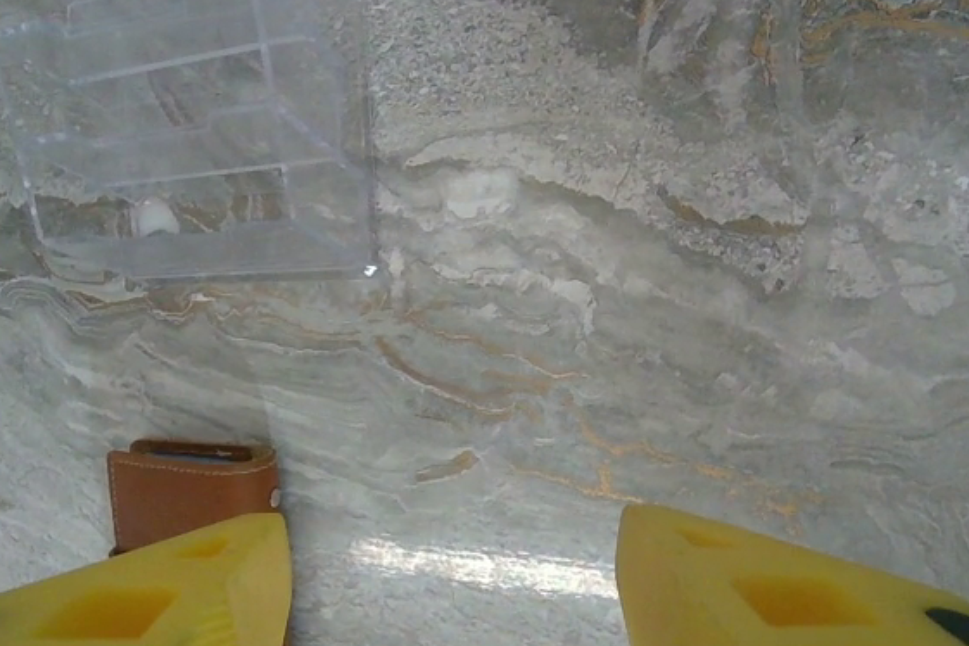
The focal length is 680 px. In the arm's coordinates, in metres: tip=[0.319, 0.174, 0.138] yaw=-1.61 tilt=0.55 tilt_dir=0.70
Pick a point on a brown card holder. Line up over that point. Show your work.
Brown card holder: pixel (173, 487)
Spot straight below the gripper: (604, 384)
Offset right in the picture ~ -0.149 m
Offset up in the picture ~ -0.042 m
Picture right, in the arm's axes = (cos(yaw), sin(yaw)) = (cos(-1.61), sin(-1.61)) = (-0.039, -0.999)
Picture up, in the arm's axes = (-sin(yaw), cos(yaw)) = (0.999, -0.039)
Move = offset right * picture right + offset up * picture up = -0.149 * (-0.039, -0.999) + (-0.042) * (0.999, -0.039) = (-0.036, 0.150) m
Goal = tip + move = (0.319, 0.174) + (-0.036, 0.150) = (0.283, 0.324) m
Length of the move = sqrt((-0.036)**2 + 0.150**2) = 0.154 m
Lined up before the move (within 0.02 m)? 0.154 >= 0.02, so no
